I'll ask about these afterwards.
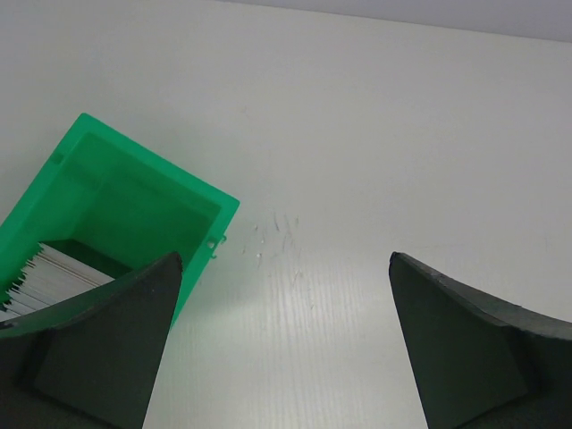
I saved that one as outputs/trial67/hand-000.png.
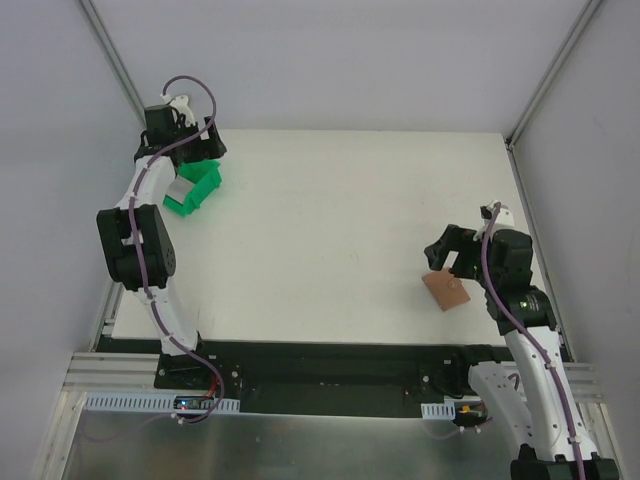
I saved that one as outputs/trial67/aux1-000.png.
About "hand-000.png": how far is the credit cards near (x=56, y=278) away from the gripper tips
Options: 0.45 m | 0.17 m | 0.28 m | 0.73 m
0.17 m
